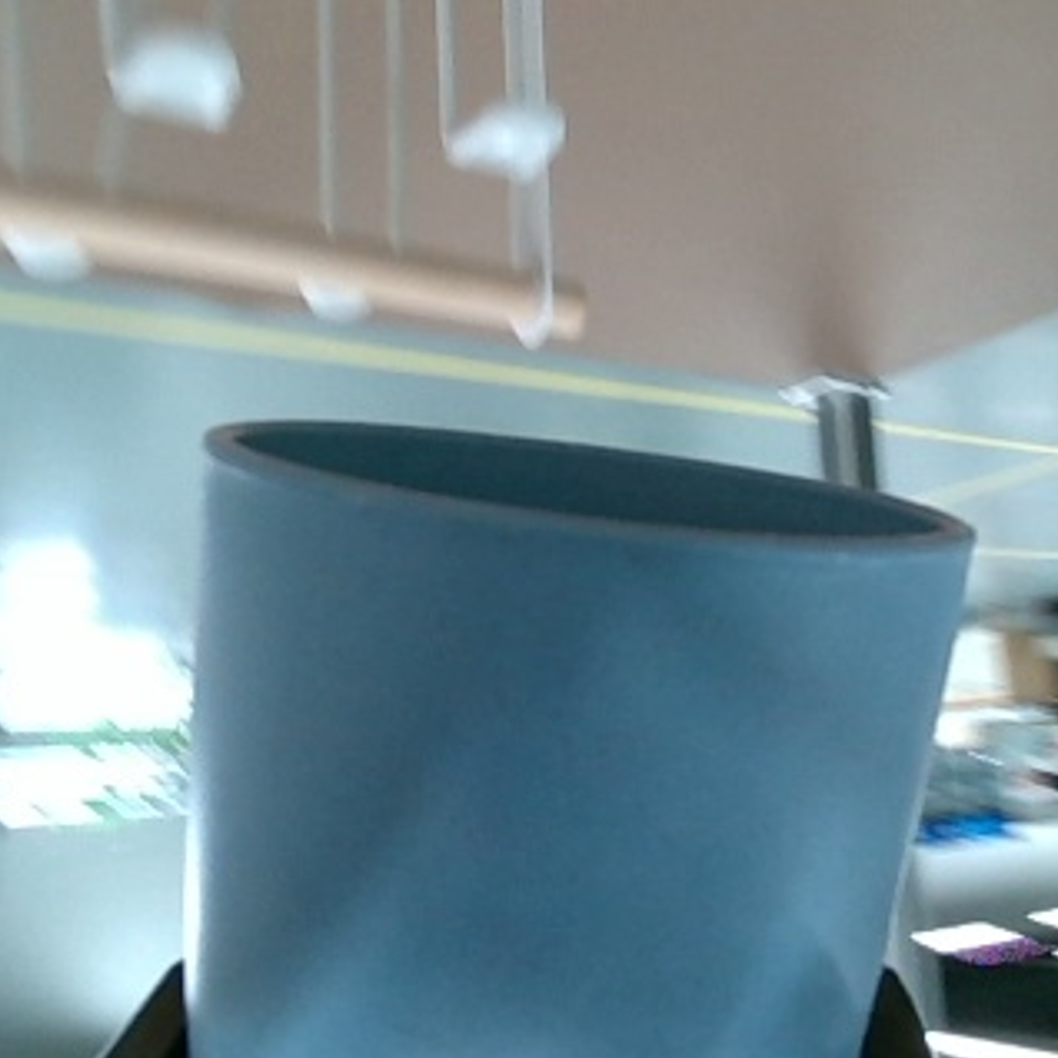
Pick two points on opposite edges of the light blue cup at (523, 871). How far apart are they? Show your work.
Actual size ≈ 6.4 cm
Opposite edges: (191, 858), (896, 886)
Size in the image = √((896 − 191)² + (886 − 858)²) = 706 px
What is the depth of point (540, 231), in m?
0.338
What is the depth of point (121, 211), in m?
0.277
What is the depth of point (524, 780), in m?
0.097
